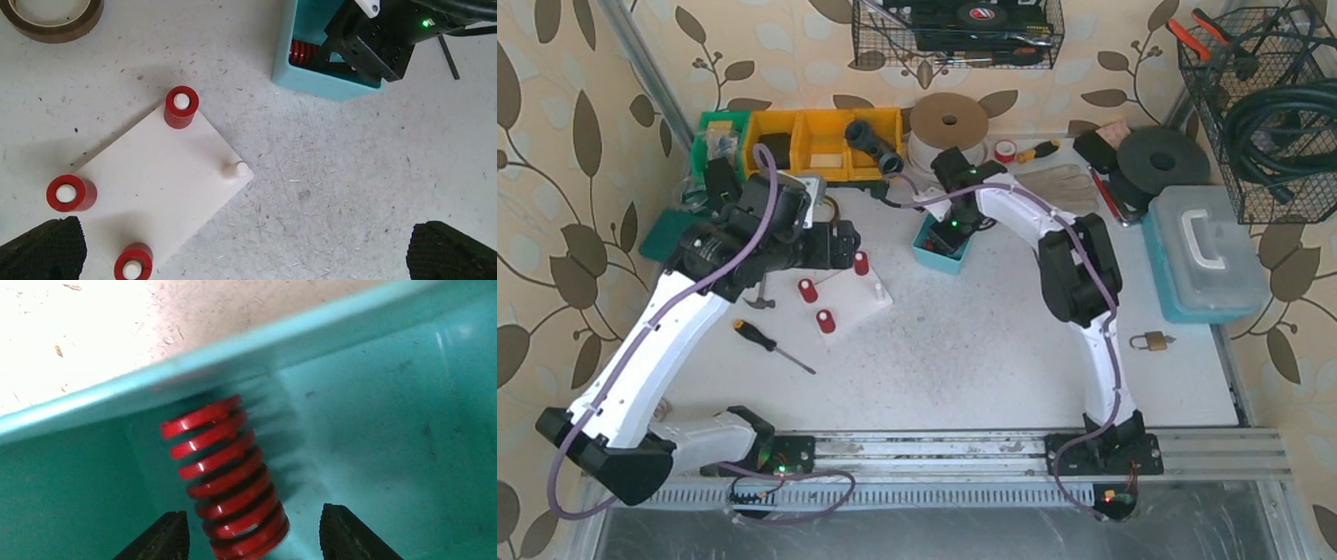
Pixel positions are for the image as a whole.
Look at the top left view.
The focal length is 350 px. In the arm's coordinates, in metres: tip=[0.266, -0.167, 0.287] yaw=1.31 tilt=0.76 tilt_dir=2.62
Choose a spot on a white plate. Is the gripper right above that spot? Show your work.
White plate: pixel (156, 185)
Spot straight below the gripper: (187, 225)
Error right in the picture ≈ -0.032 m
Error up in the picture ≈ 0.038 m
Picture right, in the arm's axes = (cos(yaw), sin(yaw)) = (cos(1.31), sin(1.31)) = (0.258, 0.966)
Picture up, in the arm's axes = (-sin(yaw), cos(yaw)) = (-0.966, 0.258)
Move = error right * picture right + error up * picture up = -0.032 * (0.258, 0.966) + 0.038 * (-0.966, 0.258) = (-0.045, -0.021) m
Goal = tip + move = (0.266, -0.167) + (-0.045, -0.021) = (0.221, -0.188) m
Length of the move = sqrt((-0.045)^2 + (-0.021)^2) = 0.050 m
Lined up (within 0.02 m)? 0.050 >= 0.02, so no
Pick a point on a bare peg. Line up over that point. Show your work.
Bare peg: pixel (239, 166)
Spot straight below the gripper: (187, 225)
Error right in the picture ≈ 0.048 m
Error up in the picture ≈ 0.057 m
Picture right, in the arm's axes = (cos(yaw), sin(yaw)) = (cos(1.31), sin(1.31)) = (0.258, 0.966)
Picture up, in the arm's axes = (-sin(yaw), cos(yaw)) = (-0.966, 0.258)
Move = error right * picture right + error up * picture up = 0.048 * (0.258, 0.966) + 0.057 * (-0.966, 0.258) = (-0.043, 0.061) m
Goal = tip + move = (0.266, -0.167) + (-0.043, 0.061) = (0.223, -0.106) m
Length of the move = sqrt((-0.043)^2 + 0.061^2) = 0.075 m
Lined up before moving (within 0.02 m)? 0.075 >= 0.02, so no
